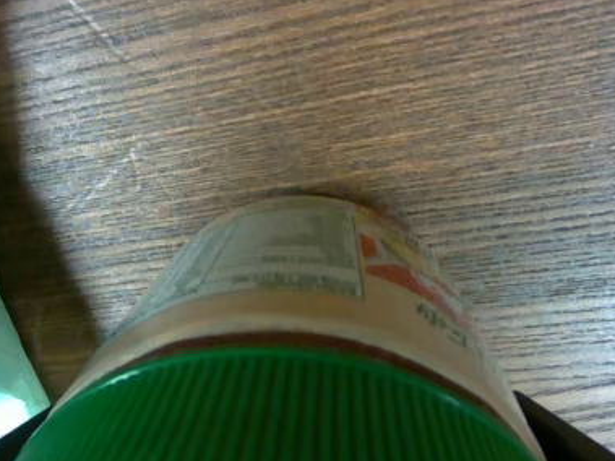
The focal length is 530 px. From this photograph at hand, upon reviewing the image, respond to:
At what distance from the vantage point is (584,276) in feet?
0.367

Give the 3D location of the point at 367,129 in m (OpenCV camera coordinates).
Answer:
(0.012, -0.020, 0.104)

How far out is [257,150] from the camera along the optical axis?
0.351ft

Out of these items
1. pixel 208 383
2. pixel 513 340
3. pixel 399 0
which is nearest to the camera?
pixel 208 383

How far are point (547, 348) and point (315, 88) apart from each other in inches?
3.01

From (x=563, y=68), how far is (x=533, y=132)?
0.013 metres

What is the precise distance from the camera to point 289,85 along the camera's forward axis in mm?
103

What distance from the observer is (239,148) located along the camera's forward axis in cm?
10.7

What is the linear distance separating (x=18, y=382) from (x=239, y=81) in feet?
0.253

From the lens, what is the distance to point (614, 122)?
0.102 metres

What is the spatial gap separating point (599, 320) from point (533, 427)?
0.046 m

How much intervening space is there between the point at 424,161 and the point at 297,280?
0.156ft

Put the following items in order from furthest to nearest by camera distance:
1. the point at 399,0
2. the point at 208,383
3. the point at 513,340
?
the point at 513,340 → the point at 399,0 → the point at 208,383

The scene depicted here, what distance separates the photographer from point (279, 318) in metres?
0.062

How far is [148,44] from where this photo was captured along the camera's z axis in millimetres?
101

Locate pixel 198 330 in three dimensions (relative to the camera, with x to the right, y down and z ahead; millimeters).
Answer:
(-13, 12, 62)

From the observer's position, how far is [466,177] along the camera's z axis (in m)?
0.107

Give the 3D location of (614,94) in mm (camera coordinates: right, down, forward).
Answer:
(58, -26, 100)

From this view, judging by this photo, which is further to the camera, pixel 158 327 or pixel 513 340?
pixel 513 340

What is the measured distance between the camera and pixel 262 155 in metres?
0.107

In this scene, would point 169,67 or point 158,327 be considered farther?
point 169,67

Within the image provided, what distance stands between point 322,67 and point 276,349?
0.204 ft

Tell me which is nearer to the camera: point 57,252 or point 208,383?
point 208,383
